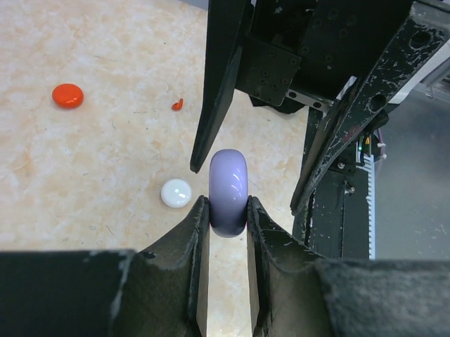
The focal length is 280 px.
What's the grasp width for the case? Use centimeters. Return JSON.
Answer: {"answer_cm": 2}
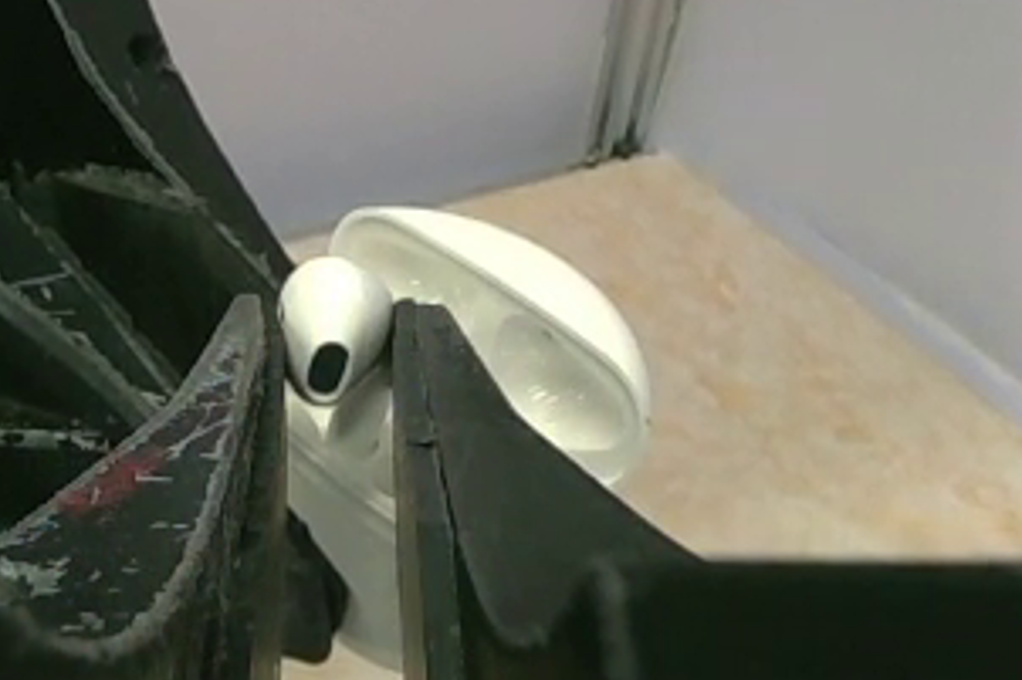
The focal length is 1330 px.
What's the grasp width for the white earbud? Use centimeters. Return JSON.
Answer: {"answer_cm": 1}
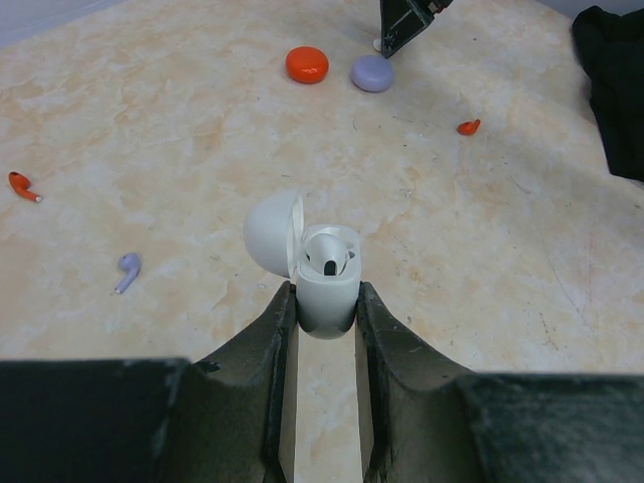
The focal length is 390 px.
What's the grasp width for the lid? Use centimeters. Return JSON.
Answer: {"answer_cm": 2}
